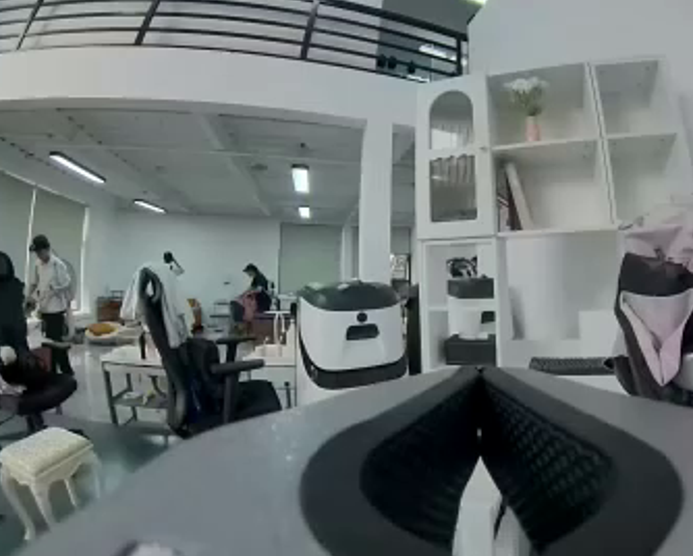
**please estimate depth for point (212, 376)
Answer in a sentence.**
From the viewpoint of this photo, point (212, 376) is 1560 mm away.

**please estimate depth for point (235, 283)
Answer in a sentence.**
From the viewpoint of this photo, point (235, 283) is 5995 mm away.

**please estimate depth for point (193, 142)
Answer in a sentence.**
From the viewpoint of this photo, point (193, 142) is 3396 mm away.

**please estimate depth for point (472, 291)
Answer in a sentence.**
From the viewpoint of this photo, point (472, 291) is 1741 mm away.

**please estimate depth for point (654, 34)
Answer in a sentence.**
From the viewpoint of this photo, point (654, 34) is 541 mm away.

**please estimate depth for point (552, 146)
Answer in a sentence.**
From the viewpoint of this photo, point (552, 146) is 834 mm away.

